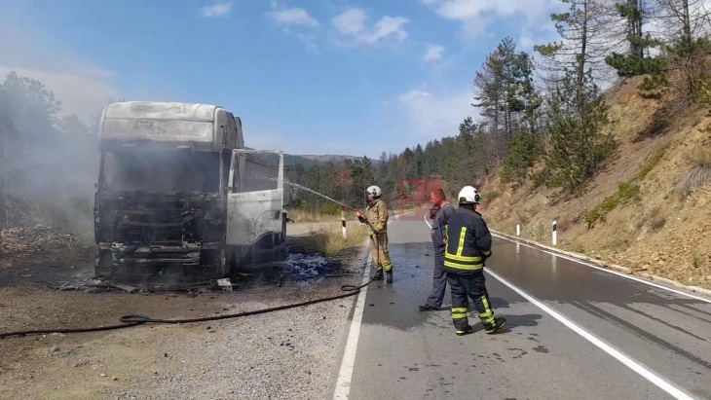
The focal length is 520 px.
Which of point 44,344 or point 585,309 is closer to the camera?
point 44,344

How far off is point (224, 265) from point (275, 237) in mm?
3891

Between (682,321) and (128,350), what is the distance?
690cm

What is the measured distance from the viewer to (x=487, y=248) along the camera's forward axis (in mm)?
6180

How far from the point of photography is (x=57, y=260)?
38.9ft

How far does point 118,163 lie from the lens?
987cm

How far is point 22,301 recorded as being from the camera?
25.3 ft

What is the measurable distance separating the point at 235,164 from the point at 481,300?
20.0 ft

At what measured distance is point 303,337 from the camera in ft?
20.3

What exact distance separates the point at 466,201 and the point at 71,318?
213 inches

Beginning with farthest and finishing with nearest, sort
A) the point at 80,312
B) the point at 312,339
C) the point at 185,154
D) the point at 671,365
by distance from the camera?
the point at 185,154 → the point at 80,312 → the point at 312,339 → the point at 671,365

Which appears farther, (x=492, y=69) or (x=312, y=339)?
(x=492, y=69)

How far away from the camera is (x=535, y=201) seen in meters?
30.0

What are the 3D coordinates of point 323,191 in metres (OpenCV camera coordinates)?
(-4.11, -1.14, 67.12)

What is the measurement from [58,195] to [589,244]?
1622 centimetres

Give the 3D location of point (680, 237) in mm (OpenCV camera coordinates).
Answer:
(7679, 898, 12227)

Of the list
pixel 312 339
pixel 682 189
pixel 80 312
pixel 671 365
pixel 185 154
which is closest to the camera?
pixel 671 365

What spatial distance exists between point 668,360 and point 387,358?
2835 millimetres

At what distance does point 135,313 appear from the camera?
24.0 ft

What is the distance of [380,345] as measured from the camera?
19.1 feet

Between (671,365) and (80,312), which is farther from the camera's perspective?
(80,312)

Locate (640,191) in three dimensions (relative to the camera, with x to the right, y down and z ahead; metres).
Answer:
(9.40, -0.29, 17.06)

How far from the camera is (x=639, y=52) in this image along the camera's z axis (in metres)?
23.4
